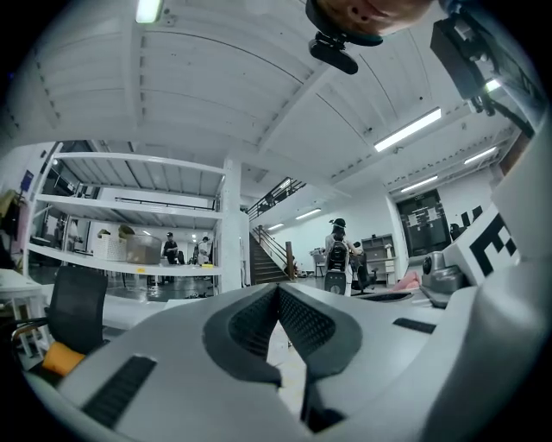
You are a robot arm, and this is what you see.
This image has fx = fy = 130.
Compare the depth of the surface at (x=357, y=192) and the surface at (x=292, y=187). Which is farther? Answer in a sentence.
I think the surface at (x=292, y=187).

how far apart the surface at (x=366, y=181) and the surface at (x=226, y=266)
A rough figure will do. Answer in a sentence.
It's about 3.9 metres.

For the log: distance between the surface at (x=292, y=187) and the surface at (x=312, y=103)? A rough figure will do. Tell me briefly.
Straight line: 3.1 metres.

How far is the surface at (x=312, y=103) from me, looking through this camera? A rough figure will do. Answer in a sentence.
I'd say 1.3 metres.

